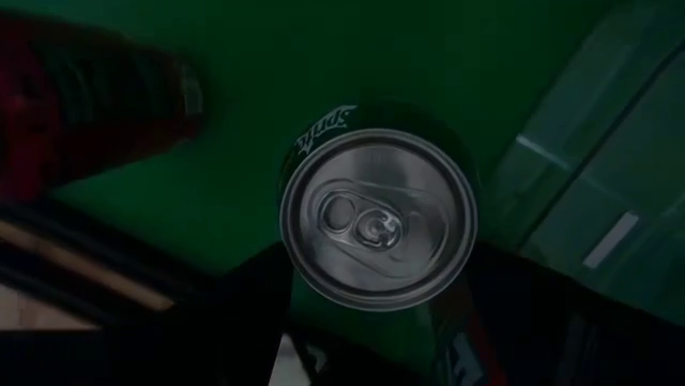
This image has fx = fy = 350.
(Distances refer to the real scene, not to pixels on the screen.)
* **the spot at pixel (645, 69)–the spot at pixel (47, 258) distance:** 40.9 cm
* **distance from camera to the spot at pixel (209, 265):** 25.3 cm
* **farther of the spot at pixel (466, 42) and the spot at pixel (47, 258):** The spot at pixel (47, 258)
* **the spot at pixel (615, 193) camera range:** 21.1 cm
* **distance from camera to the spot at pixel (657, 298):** 23.0 cm
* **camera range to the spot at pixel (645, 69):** 18.9 cm
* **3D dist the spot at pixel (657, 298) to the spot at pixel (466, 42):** 21.3 cm
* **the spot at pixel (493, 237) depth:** 22.5 cm
